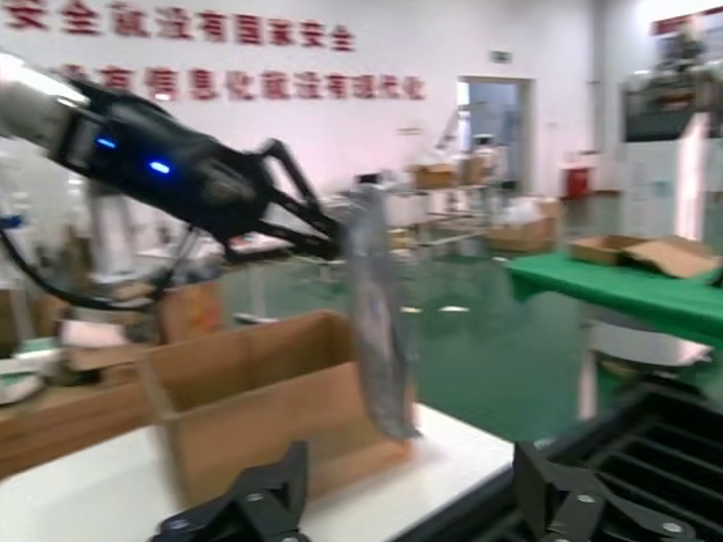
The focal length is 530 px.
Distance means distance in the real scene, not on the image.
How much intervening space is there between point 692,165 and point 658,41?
6.225 meters

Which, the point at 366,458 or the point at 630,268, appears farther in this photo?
the point at 630,268

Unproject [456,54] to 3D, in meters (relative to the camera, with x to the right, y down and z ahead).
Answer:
(1.212, -2.770, 6.674)

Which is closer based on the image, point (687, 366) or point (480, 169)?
point (687, 366)

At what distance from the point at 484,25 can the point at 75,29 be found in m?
4.856

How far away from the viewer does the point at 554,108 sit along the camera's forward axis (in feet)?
25.372

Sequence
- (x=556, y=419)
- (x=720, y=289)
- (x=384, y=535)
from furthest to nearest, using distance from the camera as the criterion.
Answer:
(x=556, y=419), (x=720, y=289), (x=384, y=535)

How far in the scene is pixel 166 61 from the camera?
4.872m

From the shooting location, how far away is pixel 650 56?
7.277m

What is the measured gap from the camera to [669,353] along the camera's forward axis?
219.0cm

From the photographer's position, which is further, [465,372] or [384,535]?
[465,372]

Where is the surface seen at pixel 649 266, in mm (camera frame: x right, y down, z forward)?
(861, -12, 1555)

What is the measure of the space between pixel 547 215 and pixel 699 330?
420.3 centimetres

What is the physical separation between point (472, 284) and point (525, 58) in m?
4.621

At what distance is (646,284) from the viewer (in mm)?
1402

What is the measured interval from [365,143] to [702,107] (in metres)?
4.173

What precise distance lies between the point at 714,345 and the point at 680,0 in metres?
7.686

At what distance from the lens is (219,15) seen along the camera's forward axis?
16.624ft

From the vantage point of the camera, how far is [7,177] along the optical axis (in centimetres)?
356.2

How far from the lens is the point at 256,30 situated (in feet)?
17.322

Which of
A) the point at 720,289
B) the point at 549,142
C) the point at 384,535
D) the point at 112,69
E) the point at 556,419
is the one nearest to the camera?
the point at 384,535

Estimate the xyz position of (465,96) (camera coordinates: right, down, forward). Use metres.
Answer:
(1.368, -2.292, 6.869)

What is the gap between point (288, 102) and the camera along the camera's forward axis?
5566 millimetres
